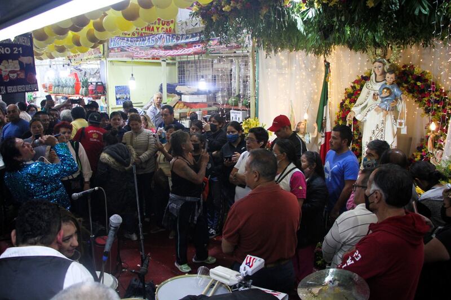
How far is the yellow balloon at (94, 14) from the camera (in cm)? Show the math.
Opposite edges: (86, 17), (102, 12)
Real size ≈ 24.4 cm
Size in pixels = √((102 - 86)² + (17 - 12)²) = 17 px
Focal length ≈ 380 px
Distance from the camera = focal length × real size / size in pixels = 380 × 24.4 / 17 = 545.4 cm
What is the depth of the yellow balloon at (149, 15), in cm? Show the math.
Opposite edges: (139, 15), (157, 15)
Real size ≈ 24.6 cm
Size in pixels = 157 - 139 = 18 px
Distance from the camera = focal length × real size / size in pixels = 380 × 24.6 / 18 = 519.3 cm
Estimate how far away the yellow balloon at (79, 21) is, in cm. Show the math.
Opposite edges: (73, 24), (88, 18)
Real size ≈ 24.3 cm
Size in pixels = √((88 - 73)² + (24 - 18)²) = 16 px
Distance from the camera = focal length × real size / size in pixels = 380 × 24.3 / 16 = 577.1 cm
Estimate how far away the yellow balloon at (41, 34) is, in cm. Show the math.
Opposite edges: (36, 29), (43, 41)
Real size ≈ 23.2 cm
Size in pixels = √((43 - 36)² + (41 - 29)²) = 14 px
Distance from the camera = focal length × real size / size in pixels = 380 × 23.2 / 14 = 629.7 cm
